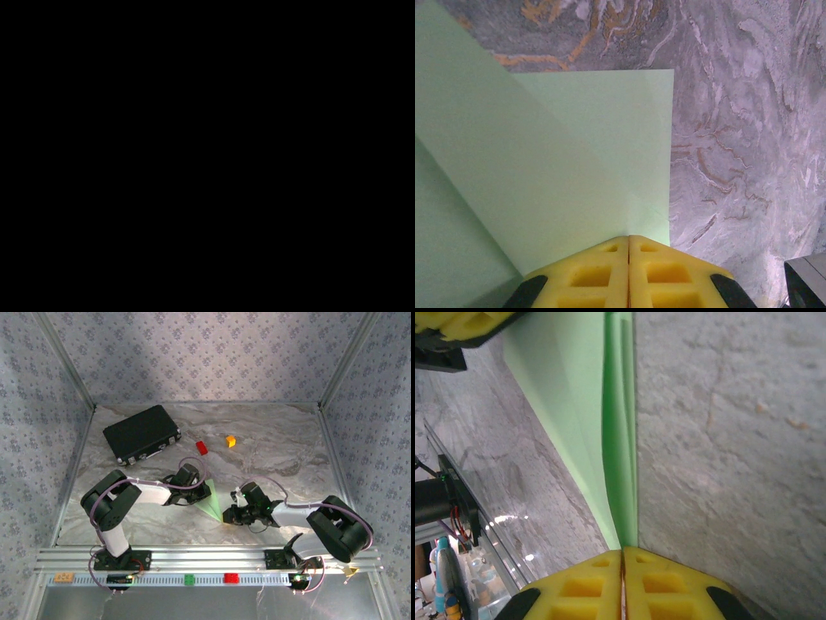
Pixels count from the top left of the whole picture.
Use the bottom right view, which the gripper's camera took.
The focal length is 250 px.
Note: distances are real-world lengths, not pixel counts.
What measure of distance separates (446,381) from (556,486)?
0.266 m

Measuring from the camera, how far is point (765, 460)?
0.054m

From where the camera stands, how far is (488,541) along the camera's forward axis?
0.979 feet

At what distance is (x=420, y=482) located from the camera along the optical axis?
34.9 centimetres

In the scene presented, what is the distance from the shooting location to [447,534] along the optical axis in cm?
66.6

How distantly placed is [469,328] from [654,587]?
4.48 inches

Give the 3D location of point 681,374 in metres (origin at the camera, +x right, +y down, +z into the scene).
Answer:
(0.016, -0.024, 0.065)

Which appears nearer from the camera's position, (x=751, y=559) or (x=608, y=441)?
(x=751, y=559)

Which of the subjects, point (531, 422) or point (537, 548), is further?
point (537, 548)

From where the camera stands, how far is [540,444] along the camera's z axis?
137 mm

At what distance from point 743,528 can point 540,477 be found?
11.4 centimetres

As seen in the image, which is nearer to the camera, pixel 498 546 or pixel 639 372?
pixel 639 372

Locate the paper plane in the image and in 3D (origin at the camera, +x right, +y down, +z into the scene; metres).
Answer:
(619, 460), at (-0.001, -0.002, 0.088)

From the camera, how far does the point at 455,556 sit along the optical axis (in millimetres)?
637

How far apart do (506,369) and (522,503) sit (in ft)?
0.295

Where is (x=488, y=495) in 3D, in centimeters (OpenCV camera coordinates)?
(-13.4, 3.0, 25.1)

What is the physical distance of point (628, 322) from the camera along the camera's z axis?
0.074m

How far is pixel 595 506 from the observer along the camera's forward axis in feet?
0.348
